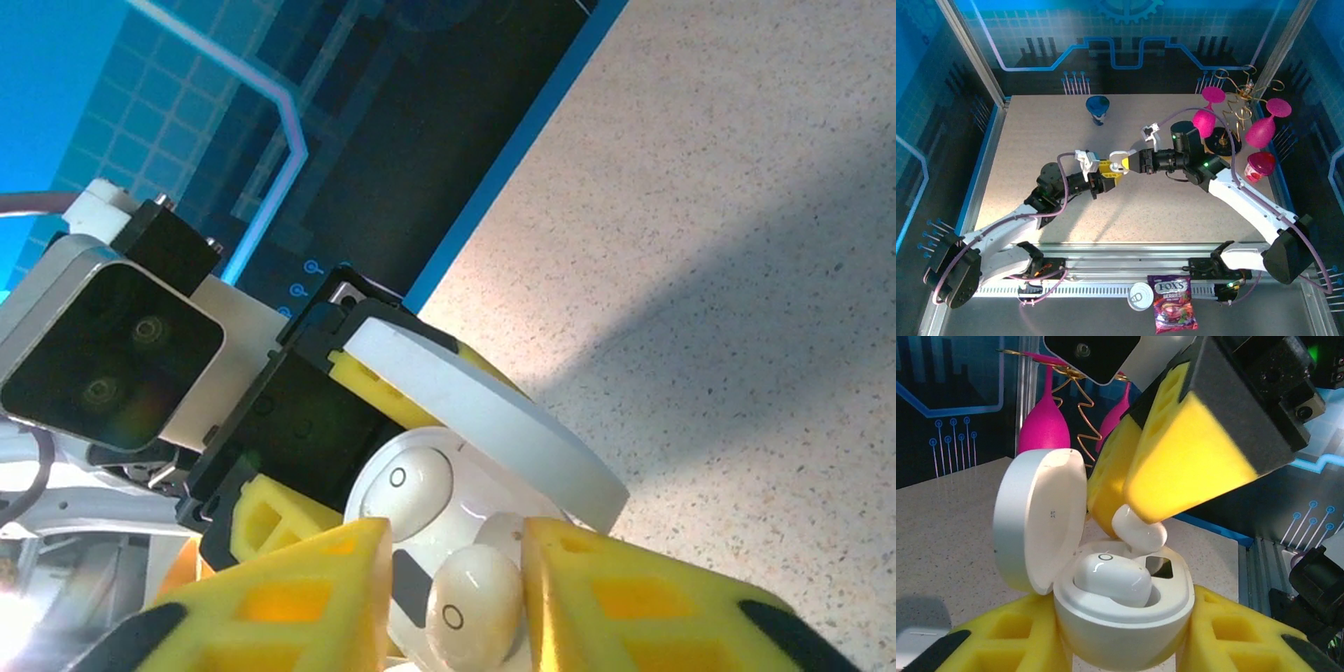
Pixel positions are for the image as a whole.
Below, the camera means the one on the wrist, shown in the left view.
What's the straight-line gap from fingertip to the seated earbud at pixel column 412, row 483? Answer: 0.9 in
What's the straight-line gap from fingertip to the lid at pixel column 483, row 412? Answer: 0.9 in
